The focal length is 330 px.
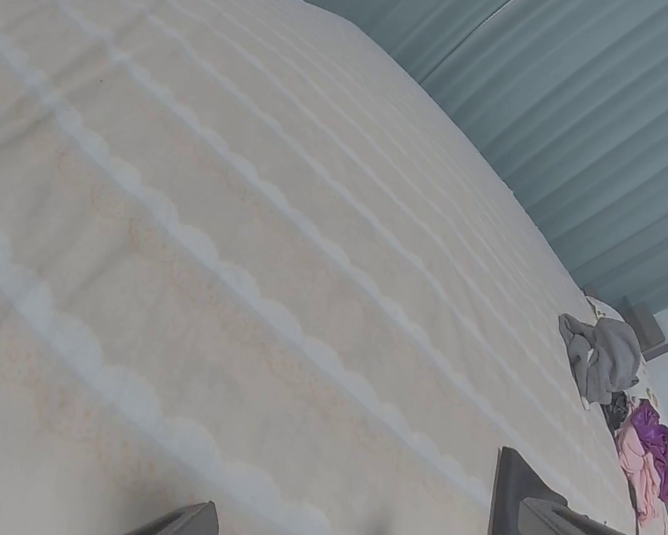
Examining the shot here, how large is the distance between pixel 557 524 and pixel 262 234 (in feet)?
0.63

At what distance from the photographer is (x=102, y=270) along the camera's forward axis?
12.7 centimetres

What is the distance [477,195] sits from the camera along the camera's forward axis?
0.65m

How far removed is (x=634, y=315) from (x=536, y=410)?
1.69 m

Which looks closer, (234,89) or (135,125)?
(135,125)

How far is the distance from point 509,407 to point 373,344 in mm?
171

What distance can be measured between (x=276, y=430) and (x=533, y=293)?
0.56 meters

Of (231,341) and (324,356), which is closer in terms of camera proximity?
(231,341)

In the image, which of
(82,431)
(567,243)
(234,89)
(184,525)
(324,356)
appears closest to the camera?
(184,525)

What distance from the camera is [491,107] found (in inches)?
53.53

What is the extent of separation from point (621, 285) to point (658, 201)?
0.49 m

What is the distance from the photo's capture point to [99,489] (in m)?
0.08

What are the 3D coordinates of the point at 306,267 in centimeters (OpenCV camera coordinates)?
(-1.6, 0.0, 20.4)

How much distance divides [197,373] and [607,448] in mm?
696

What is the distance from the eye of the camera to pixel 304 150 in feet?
0.95

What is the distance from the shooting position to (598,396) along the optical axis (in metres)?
0.41

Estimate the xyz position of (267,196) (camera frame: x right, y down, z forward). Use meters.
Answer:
(-0.044, -0.048, 0.222)

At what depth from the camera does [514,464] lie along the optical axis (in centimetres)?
19.9

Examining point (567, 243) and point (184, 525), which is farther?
point (567, 243)

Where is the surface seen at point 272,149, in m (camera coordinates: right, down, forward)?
(-0.048, -0.093, 0.260)

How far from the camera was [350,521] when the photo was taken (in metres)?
0.12

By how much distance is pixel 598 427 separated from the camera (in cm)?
43.9

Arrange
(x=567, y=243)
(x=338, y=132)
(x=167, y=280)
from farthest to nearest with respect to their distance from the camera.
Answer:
(x=567, y=243)
(x=338, y=132)
(x=167, y=280)
